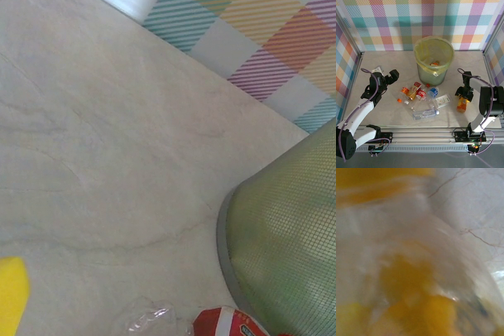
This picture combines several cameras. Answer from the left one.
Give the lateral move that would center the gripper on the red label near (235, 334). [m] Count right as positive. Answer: 0.038
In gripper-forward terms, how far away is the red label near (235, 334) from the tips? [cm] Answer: 10.0
